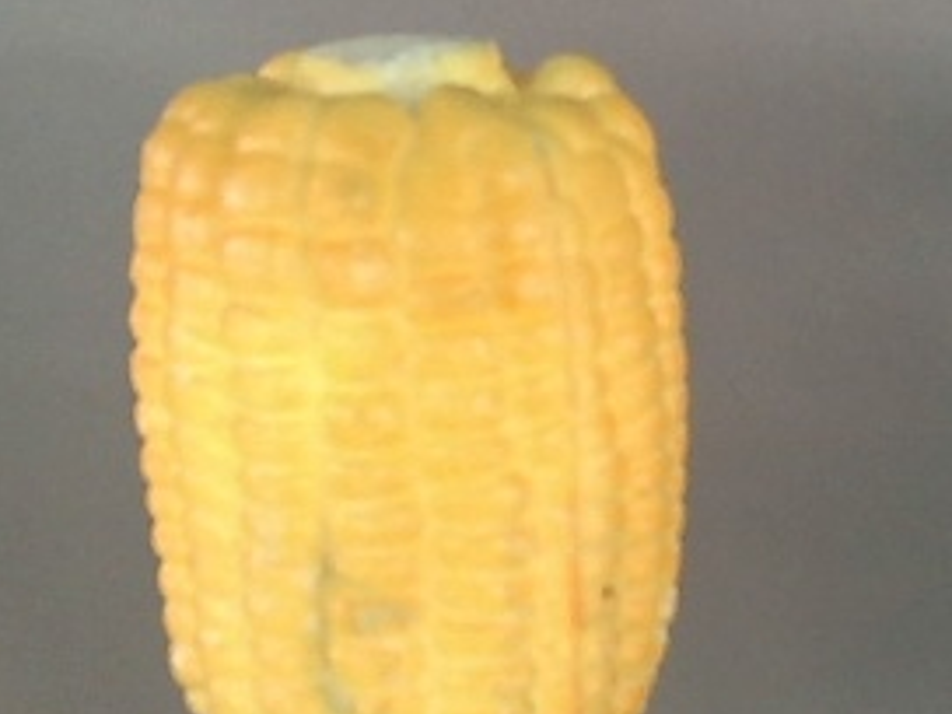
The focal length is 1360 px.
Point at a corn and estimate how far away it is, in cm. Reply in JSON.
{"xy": [411, 365], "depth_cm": 11.0}
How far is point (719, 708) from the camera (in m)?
0.33
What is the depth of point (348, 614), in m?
0.12
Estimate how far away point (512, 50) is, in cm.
28.7
